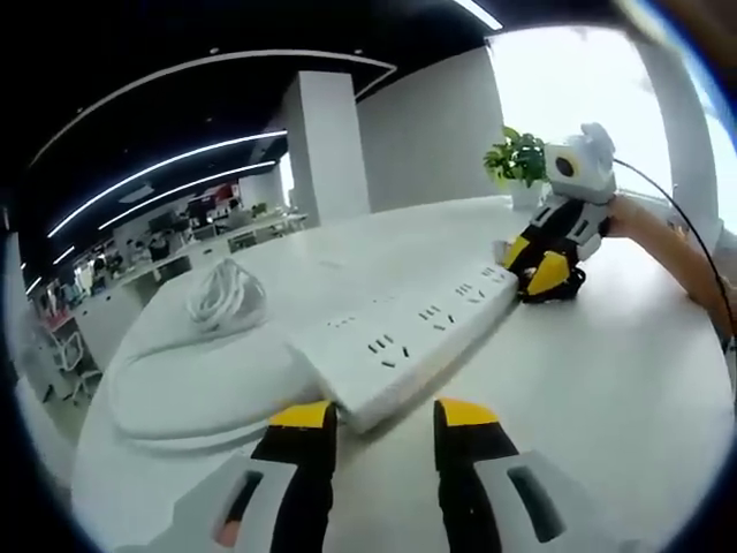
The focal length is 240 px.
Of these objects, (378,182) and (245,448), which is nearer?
(245,448)

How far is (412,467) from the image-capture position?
0.09 m

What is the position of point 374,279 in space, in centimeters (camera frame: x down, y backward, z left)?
(-1.2, -31.5, 0.6)

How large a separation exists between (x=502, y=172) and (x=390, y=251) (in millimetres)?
793

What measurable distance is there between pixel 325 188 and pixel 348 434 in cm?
264.5

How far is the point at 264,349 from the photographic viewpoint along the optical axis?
19.5cm

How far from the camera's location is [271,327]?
23.0 cm

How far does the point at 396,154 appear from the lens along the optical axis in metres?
2.82

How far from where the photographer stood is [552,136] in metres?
1.45

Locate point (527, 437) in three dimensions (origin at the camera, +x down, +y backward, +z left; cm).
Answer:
(7.4, -8.8, -7.4)

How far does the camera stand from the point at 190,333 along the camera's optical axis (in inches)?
8.90

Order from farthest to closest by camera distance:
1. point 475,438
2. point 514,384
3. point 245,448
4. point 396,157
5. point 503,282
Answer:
point 396,157 → point 503,282 → point 514,384 → point 245,448 → point 475,438

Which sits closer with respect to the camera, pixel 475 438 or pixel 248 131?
pixel 475 438

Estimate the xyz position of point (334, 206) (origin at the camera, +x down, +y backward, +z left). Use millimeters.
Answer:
(-898, -2534, 491)

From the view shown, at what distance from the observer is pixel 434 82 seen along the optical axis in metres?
1.98

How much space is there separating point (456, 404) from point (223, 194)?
17.603ft

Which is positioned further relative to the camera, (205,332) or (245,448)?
(205,332)

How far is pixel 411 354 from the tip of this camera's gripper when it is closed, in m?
0.03

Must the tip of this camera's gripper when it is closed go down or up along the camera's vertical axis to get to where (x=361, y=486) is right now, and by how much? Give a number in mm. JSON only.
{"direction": "down", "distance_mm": 38}

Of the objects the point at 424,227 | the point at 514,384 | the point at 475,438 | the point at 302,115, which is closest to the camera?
the point at 475,438

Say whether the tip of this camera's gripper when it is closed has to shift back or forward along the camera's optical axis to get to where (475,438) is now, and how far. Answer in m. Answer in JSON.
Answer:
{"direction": "back", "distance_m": 0.056}

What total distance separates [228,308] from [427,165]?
286.9cm

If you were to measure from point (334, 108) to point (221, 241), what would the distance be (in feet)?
6.25

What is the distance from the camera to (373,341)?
5.33 inches

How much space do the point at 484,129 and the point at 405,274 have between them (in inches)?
97.30

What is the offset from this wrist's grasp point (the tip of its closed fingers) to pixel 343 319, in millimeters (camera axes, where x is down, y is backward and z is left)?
(-31, -30, 20)

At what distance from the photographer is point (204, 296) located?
255 mm
